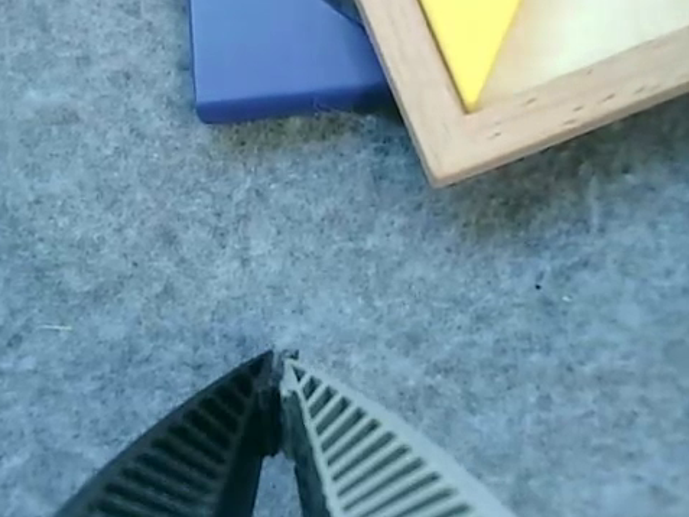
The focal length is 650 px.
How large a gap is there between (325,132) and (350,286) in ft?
0.107

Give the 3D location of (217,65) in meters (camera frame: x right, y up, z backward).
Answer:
(-0.025, 0.038, -0.130)

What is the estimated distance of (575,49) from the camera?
0.120 meters

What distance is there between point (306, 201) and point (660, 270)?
69 millimetres

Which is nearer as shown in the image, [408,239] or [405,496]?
[405,496]

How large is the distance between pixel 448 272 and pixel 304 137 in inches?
1.61

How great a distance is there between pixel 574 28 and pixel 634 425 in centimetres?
7.4

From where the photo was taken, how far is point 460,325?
0.129 metres

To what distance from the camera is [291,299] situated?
0.442 feet

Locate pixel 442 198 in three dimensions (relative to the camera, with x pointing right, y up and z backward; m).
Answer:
(0.020, 0.012, -0.132)

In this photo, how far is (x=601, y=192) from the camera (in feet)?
0.419

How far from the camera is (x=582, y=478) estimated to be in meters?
0.124

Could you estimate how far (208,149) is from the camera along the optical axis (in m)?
0.140

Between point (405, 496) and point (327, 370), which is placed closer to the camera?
point (405, 496)

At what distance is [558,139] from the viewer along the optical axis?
0.394ft

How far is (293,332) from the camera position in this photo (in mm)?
134
